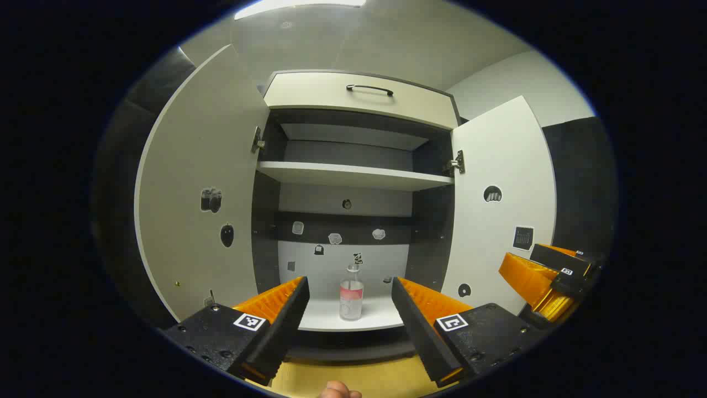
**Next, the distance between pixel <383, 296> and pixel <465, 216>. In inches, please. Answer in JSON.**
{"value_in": 16.5}

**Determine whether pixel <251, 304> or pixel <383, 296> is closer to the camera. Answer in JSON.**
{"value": "pixel <251, 304>"}

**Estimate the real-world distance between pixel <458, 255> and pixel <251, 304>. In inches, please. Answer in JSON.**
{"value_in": 16.1}

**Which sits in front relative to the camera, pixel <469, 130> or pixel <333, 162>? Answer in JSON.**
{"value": "pixel <469, 130>"}

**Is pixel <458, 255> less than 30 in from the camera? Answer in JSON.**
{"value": true}

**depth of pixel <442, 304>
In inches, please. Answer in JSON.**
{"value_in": 3.4}

